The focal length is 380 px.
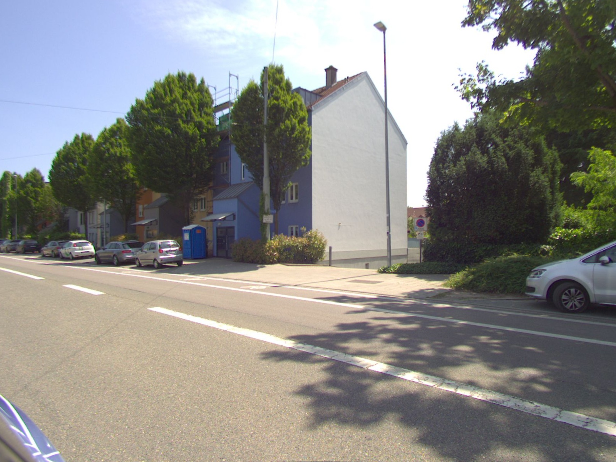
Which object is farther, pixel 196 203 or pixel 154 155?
pixel 196 203

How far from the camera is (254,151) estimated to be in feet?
72.7

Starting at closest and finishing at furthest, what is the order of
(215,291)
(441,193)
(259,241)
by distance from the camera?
(215,291) → (441,193) → (259,241)

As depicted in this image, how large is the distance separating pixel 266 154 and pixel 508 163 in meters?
12.3

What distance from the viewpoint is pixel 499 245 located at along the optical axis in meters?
14.8

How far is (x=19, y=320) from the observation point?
709 centimetres

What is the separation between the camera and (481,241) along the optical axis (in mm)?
17950

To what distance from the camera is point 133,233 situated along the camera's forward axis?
42.5 metres

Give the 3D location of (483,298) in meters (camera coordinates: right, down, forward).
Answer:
(4.58, 1.70, 9.82)

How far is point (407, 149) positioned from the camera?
32.5 meters

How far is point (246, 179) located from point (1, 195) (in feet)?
186

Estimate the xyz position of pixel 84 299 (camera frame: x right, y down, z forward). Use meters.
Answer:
(-5.27, 1.58, 9.34)

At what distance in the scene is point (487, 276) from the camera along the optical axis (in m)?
11.0

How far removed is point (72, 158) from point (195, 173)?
23.1 meters

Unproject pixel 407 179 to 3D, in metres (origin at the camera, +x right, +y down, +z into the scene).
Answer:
(8.42, -4.27, 32.21)

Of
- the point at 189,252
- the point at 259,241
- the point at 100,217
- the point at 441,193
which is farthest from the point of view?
the point at 100,217

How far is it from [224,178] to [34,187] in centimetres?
4110

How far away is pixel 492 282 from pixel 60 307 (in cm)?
1069

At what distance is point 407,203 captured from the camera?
32261 millimetres

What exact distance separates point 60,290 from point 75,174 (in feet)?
120

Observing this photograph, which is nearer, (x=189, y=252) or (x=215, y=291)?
(x=215, y=291)

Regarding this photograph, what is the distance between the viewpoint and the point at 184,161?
1063 inches

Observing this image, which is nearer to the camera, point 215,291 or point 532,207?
point 215,291
